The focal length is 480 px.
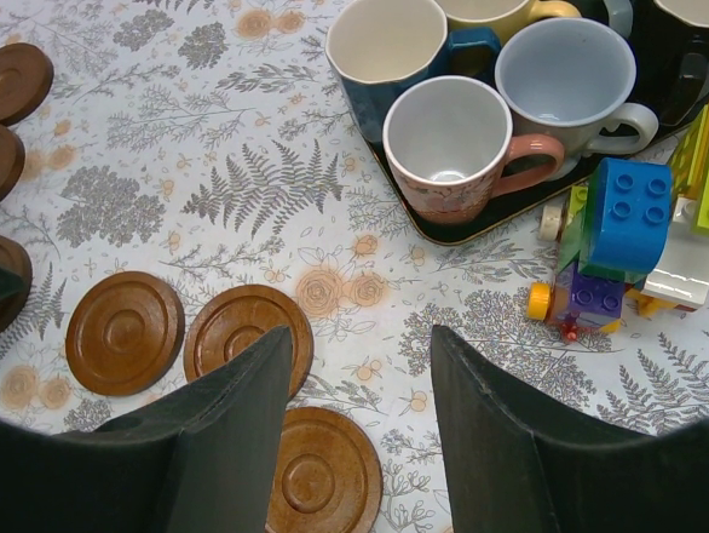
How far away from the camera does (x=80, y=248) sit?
465 mm

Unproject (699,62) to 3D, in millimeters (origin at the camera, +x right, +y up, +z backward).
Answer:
(210, 124, -284)

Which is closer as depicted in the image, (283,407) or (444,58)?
(283,407)

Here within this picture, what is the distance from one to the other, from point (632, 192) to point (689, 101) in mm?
99

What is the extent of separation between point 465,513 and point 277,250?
1.120 feet

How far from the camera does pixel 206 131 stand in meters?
0.479

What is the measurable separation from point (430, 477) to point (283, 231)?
0.233 m

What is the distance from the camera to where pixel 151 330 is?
0.409 meters

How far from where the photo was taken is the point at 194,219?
0.448 metres

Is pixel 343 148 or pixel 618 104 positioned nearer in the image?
pixel 618 104

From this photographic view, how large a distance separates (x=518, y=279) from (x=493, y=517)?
12.24 inches

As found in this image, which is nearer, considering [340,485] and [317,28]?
[340,485]

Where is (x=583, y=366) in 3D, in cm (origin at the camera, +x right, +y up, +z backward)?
(16.5, -7.2, -33.7)

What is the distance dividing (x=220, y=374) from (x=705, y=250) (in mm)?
269

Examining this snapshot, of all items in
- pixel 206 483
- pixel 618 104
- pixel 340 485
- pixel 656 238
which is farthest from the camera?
pixel 340 485

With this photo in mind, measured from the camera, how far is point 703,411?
0.312 meters

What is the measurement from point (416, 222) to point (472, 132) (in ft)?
0.266

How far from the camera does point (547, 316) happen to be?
336 millimetres

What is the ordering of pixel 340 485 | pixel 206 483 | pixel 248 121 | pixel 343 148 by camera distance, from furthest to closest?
1. pixel 248 121
2. pixel 343 148
3. pixel 340 485
4. pixel 206 483

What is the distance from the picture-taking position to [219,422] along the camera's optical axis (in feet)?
0.254

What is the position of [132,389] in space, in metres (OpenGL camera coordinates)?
(-0.185, -0.102, -0.395)

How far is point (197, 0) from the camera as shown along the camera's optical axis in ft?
1.783

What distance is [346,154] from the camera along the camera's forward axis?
0.436 m
